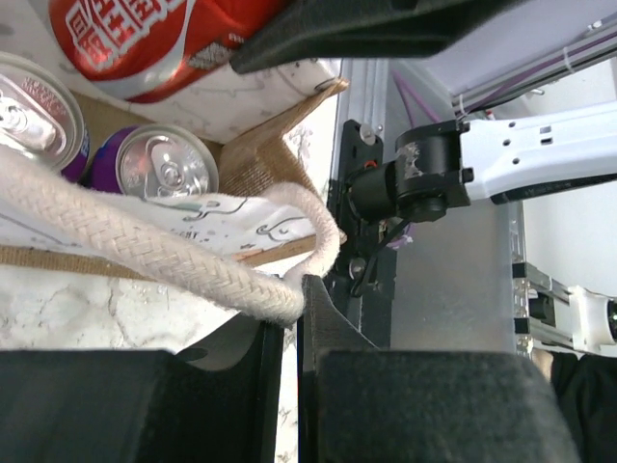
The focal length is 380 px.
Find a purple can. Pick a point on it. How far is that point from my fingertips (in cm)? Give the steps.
Where the fingertips would meet: pixel (293, 283), depth: about 14.9 cm
Purple can: pixel (152, 159), depth: about 18.9 cm
Forward = object depth - fingertip depth = 18.9 - 14.9 = 4.0 cm
Right of the fingertips: about -7.3 cm
Down from the fingertips: about -5.7 cm
Distance = sqrt(forward^2 + right^2 + down^2) = sqrt(4.0^2 + (-7.3)^2 + (-5.7)^2) = 10.1 cm
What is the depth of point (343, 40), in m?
0.122
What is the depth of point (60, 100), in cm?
16.6
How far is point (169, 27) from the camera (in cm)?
12.7
